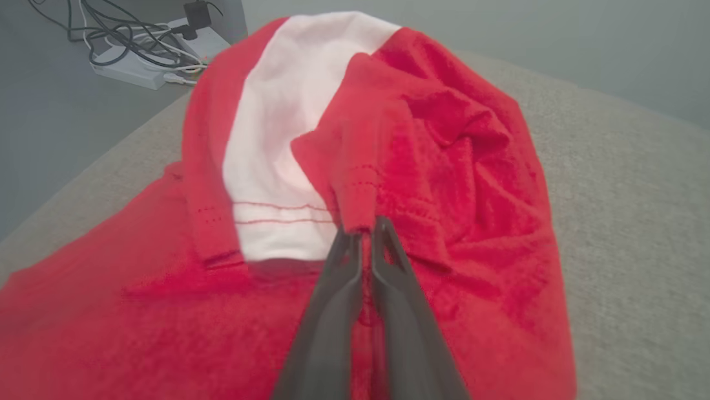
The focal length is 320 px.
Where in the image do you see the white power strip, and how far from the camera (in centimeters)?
(134, 68), 84.0 centimeters

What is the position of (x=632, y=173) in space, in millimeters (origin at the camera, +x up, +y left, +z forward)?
(15, -156, 166)

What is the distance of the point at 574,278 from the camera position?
0.12 m

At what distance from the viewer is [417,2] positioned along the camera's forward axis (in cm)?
47.5

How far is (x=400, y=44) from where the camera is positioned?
0.476 feet

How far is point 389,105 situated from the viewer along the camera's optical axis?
0.13 meters

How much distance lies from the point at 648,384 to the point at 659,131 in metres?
0.18

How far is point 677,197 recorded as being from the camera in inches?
6.15

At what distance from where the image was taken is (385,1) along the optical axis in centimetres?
49.1

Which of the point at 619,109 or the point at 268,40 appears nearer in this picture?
the point at 268,40

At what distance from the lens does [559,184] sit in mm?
157

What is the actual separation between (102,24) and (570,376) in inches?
51.90

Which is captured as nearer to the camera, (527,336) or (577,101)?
(527,336)

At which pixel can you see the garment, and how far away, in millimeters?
[449,149], 137 millimeters

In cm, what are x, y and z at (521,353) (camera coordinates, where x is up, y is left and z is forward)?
(-4.7, -5.1, 9.3)

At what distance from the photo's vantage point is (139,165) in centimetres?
17.5

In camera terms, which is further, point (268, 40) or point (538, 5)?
point (538, 5)

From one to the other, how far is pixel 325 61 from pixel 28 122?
0.96m
